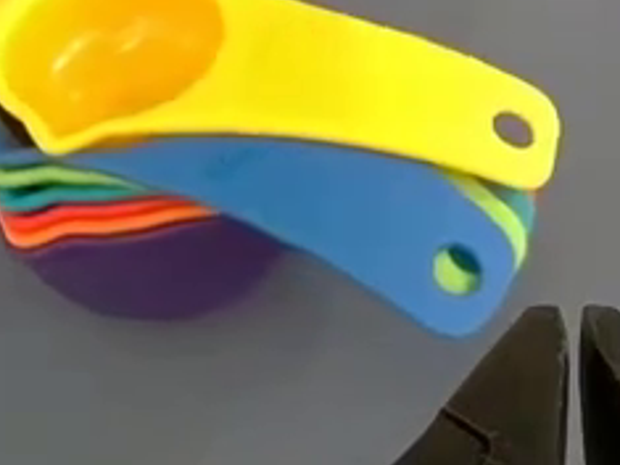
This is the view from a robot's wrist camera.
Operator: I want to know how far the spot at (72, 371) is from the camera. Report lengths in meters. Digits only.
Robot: 0.238
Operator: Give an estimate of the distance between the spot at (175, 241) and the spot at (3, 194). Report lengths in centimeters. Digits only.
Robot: 3.5
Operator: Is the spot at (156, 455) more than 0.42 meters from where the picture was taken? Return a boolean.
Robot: false
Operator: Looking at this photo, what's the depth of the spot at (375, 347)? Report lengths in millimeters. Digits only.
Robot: 230
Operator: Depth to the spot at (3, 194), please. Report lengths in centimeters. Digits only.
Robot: 19.6
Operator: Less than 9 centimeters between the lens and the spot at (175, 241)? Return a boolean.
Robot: false
